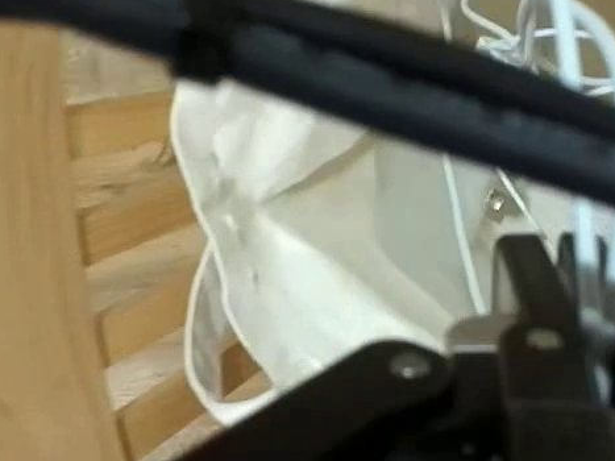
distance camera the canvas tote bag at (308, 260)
50.4 centimeters

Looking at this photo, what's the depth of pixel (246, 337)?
42.3 centimeters

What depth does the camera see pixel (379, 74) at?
9.6 centimeters

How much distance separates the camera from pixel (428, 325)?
51.8 centimeters

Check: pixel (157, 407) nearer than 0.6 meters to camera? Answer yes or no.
Yes

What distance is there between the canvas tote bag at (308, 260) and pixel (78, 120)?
14.6 centimeters

